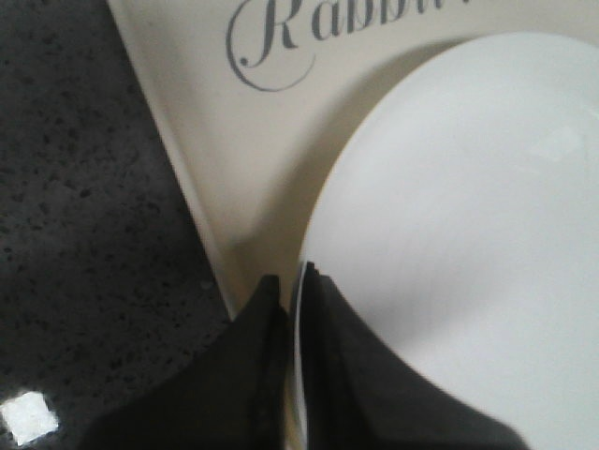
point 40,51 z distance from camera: 12.5 centimetres.
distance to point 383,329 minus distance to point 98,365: 3.2 centimetres.
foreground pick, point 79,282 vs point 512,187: Point 79,282.
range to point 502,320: 17.4 centimetres.
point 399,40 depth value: 15.4 centimetres.
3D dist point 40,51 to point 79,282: 6.3 centimetres.
